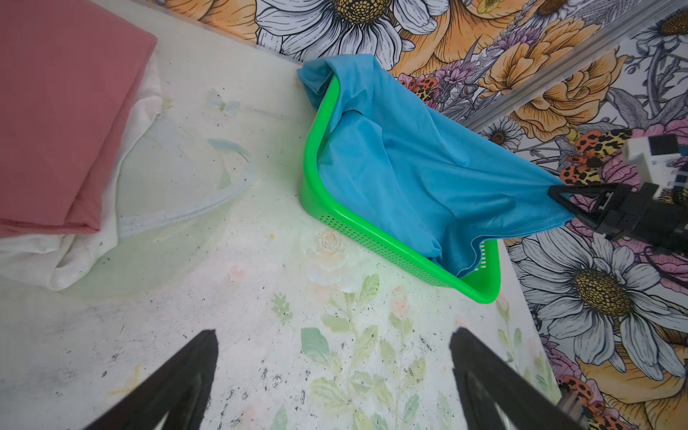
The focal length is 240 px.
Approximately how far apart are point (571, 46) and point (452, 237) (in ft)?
1.85

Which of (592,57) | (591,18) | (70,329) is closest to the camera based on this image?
(70,329)

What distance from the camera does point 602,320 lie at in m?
0.57

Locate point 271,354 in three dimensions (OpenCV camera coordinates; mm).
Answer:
(-72, 151, 267)

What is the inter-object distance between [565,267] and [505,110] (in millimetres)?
444

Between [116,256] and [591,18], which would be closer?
[116,256]

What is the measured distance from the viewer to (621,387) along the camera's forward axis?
0.54 metres

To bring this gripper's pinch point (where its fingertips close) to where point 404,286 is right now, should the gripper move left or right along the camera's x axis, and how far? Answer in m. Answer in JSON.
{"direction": "right", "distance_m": 0.115}

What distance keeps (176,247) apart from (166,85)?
0.20 metres

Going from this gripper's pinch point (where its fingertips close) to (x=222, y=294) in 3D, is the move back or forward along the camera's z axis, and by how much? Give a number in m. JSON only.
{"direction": "forward", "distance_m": 0.167}

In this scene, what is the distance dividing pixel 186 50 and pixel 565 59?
33.23 inches

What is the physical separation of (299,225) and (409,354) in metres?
0.25

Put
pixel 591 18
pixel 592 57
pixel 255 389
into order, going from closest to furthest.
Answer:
pixel 255 389, pixel 591 18, pixel 592 57

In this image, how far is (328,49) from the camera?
0.48m

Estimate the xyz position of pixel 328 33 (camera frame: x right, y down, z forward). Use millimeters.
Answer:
(-16, -303, 447)

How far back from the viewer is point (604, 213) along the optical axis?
0.35 meters

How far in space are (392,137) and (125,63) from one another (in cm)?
36.1

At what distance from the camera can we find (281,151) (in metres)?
0.37

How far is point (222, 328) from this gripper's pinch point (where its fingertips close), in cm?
20.8

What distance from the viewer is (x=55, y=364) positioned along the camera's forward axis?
0.18 m

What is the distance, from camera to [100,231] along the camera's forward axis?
21.3 centimetres

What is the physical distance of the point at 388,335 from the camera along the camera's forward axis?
35.8 cm

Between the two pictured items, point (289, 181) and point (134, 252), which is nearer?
point (134, 252)

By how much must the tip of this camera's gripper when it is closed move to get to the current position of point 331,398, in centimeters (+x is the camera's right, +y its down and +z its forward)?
(-0.6, 16.1, 19.0)

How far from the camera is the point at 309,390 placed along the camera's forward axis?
27.5 cm

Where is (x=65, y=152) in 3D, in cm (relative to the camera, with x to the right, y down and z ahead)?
(-21.9, -4.2, 19.4)
